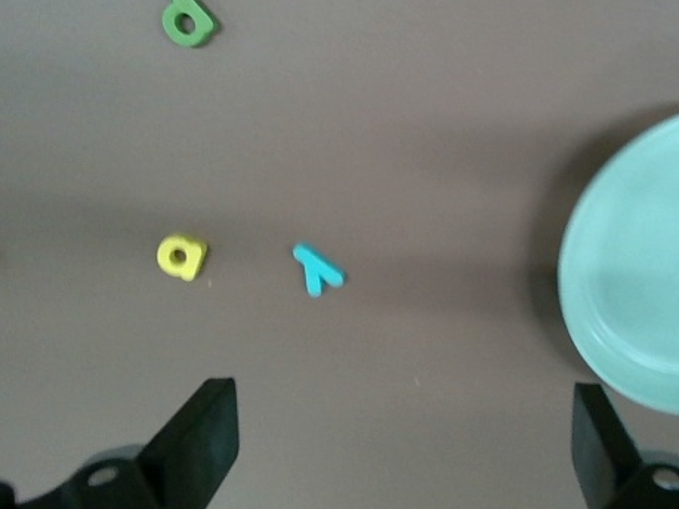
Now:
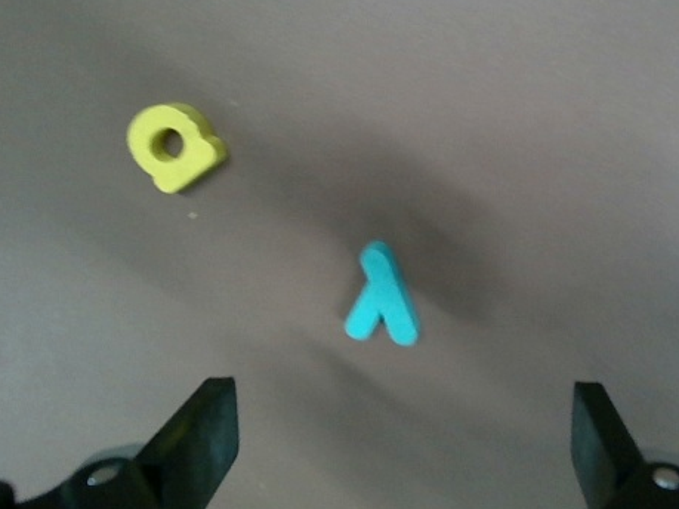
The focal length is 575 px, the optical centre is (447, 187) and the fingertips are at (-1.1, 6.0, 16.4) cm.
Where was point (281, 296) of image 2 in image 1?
[272, 297]
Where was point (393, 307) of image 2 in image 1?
[323, 270]
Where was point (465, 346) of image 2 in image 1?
[370, 269]
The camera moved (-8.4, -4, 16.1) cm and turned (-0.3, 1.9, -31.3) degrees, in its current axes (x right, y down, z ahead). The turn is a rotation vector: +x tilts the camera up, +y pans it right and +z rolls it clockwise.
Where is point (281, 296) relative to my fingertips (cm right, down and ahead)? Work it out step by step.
In image 1: (272, 297)
Lens distortion: small
Corrected for the turn = (272, 297) rotated by (0.3, -1.9, 31.3) degrees = (221, 182)
Shift in y = 182 - 296 = -114 px
Pixels from centre = 182 - 187 = -5 px
Depth = (focal length * move down - pixels from centre * move ahead) / shift = (575 * (-4) - (-5) * 16.1) / (-114) = (-2300 - (-80.5)) / (-114) = -2219.5 / (-114) = 19.5 cm
Right of the camera = (x - centre x) * depth / focal length = (281 - 447) * 19.5 / 575 = -5.6 cm
Down from the camera = (y - centre y) * depth / focal length = (296 - 187) * 19.5 / 575 = 3.7 cm
From the fingertips = (right, down, depth) - fingertips = (-5.6, 3.7, 19.5) - (-1.1, 6.0, 16.4) = (-4.5, -2.3, 3.1) cm
Between the fingers? no
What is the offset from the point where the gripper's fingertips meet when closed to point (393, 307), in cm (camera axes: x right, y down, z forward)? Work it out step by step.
In image 1: (323, 270)
Lens distortion: small
Corrected for the turn = (323, 270) rotated by (0.3, -1.9, 31.3) degrees = (279, 186)
Shift in y = 186 - 307 = -121 px
Pixels from centre = 186 - 187 = -1 px
Depth = (focal length * move down - pixels from centre * move ahead) / shift = (575 * (-4) - (-1) * 16.1) / (-121) = (-2300 - (-16.1)) / (-121) = -2283.9 / (-121) = 18.9 cm
Right of the camera = (x - centre x) * depth / focal length = (393 - 447) * 18.9 / 575 = -1.8 cm
Down from the camera = (y - centre y) * depth / focal length = (307 - 187) * 18.9 / 575 = 3.9 cm
From the fingertips = (right, down, depth) - fingertips = (-1.8, 3.9, 18.9) - (-1.1, 6.0, 16.4) = (-0.7, -2.1, 2.5) cm
Between the fingers? no
